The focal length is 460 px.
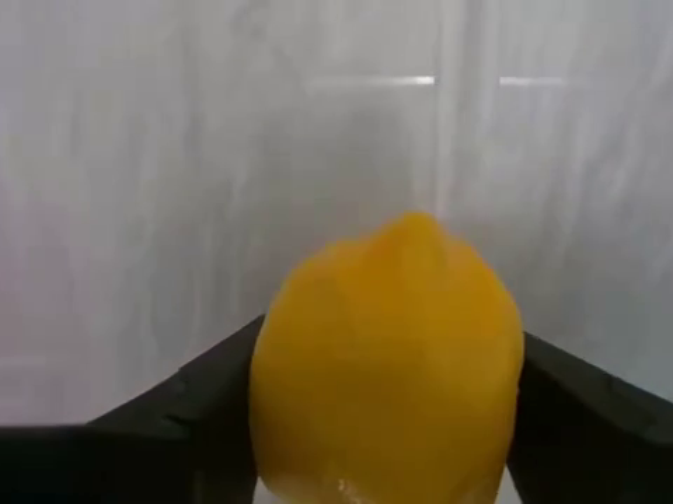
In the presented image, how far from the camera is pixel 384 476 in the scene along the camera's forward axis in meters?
0.067

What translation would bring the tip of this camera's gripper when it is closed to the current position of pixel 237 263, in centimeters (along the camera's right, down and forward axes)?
(-3.4, -1.7, -0.6)

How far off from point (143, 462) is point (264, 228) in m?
0.062

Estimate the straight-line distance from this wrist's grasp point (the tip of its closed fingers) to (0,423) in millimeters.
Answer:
95

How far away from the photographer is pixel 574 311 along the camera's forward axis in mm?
105

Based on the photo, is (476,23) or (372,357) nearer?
(372,357)

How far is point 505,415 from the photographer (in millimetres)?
73

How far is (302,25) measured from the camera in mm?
94

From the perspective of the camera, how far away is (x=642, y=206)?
0.101 meters

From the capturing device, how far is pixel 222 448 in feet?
0.222

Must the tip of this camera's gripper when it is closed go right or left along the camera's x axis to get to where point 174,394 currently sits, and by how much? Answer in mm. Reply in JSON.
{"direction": "left", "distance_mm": 35}

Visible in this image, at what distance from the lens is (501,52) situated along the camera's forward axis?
95 mm

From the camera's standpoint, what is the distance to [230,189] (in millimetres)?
100

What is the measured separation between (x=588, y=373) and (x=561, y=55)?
65 mm

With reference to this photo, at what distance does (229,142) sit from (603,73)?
0.265ft

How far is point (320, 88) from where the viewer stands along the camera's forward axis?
9.6 cm

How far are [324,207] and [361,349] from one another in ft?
0.132

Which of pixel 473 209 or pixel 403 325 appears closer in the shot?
pixel 403 325

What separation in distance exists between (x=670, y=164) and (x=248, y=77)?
94mm

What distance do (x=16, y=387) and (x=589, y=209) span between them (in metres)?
0.139

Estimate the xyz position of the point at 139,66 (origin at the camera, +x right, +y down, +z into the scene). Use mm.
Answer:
(-41, -39, 95)

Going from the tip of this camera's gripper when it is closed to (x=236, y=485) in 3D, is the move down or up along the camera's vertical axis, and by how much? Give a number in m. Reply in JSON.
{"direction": "down", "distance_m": 0.019}

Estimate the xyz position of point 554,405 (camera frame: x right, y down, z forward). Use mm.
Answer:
(36, 25, 74)

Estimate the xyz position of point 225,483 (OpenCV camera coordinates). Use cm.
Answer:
(-1.7, 3.6, 6.9)
